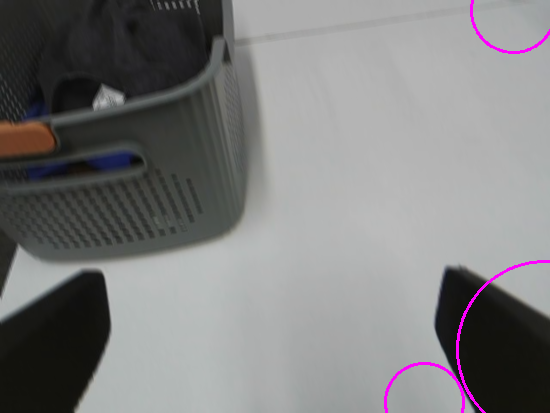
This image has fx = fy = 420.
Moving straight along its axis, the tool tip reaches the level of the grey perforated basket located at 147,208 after 24.8 centimetres.
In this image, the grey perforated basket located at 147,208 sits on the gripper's left.
